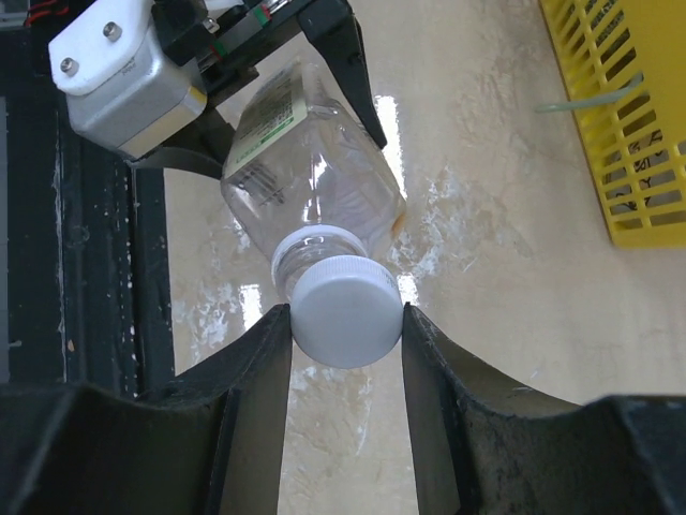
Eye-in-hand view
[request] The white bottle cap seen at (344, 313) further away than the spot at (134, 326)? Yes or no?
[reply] No.
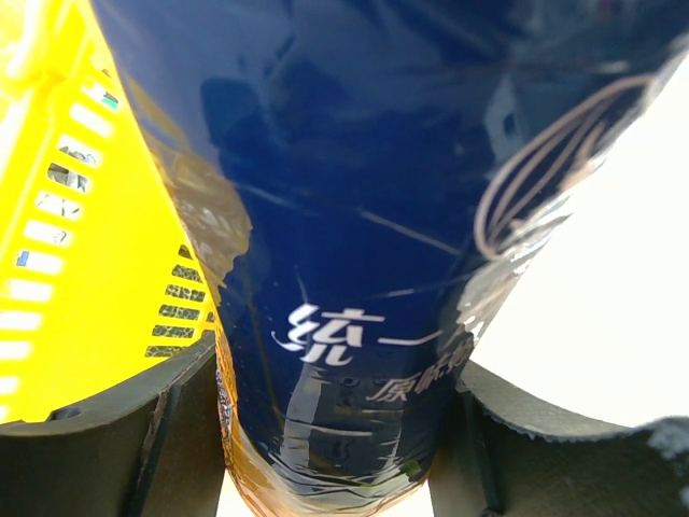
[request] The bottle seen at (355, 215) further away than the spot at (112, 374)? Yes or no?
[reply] No.
